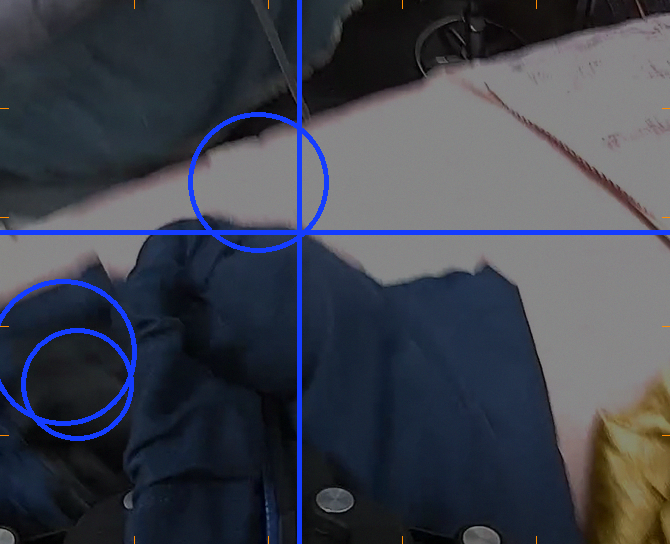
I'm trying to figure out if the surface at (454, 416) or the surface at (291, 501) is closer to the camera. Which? the surface at (291, 501)
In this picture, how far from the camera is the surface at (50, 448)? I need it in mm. ~198 mm
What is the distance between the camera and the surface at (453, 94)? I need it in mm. ~289 mm
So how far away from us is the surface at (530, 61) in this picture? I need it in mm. ~276 mm
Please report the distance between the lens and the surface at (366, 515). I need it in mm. ~80 mm
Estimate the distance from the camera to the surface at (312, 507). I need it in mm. ~83 mm
